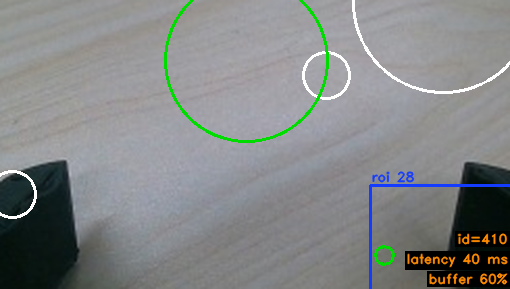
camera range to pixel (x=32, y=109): 11.6 cm.
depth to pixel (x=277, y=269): 9.8 cm.
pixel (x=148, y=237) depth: 10.0 cm.
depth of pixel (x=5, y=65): 12.3 cm.
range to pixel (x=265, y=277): 9.7 cm.
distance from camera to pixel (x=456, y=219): 8.9 cm.
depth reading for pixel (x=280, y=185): 10.9 cm.
